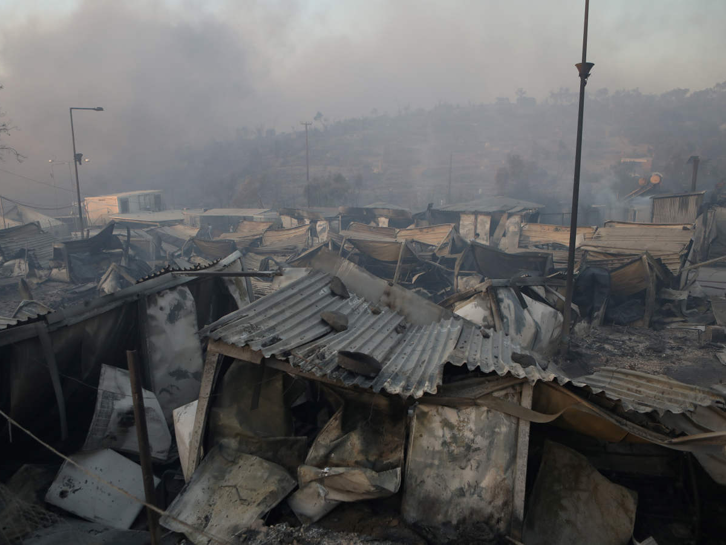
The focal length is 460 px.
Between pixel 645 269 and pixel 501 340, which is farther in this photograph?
pixel 645 269

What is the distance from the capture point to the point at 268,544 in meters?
3.23

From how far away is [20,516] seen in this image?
3.67m

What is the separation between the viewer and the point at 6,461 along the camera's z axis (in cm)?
431

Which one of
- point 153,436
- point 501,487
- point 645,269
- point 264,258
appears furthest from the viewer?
point 264,258

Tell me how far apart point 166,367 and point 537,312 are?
21.2 feet

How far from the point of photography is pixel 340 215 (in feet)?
88.2

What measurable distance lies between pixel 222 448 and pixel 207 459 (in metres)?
0.16

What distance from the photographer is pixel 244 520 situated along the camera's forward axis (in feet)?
11.6

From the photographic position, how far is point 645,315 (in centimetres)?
1148

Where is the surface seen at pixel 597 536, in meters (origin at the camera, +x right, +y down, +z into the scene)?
(1.72, 1.94, 3.41)

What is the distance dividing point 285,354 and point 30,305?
651cm

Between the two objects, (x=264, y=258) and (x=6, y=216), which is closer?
(x=264, y=258)

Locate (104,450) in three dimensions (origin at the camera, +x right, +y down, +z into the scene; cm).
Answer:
(-259, 178, 449)

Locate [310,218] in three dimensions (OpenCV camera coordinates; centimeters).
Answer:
(-315, -316, 2689)

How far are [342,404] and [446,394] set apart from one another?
3.05 ft

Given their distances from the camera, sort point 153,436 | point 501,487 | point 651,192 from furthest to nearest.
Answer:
1. point 651,192
2. point 153,436
3. point 501,487

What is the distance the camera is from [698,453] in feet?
10.7

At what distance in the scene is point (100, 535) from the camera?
3.78 metres

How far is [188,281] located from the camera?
20.2 ft

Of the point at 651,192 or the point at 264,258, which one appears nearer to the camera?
the point at 264,258

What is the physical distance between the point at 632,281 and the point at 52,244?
20.5 m

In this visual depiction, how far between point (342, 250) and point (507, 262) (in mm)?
5306
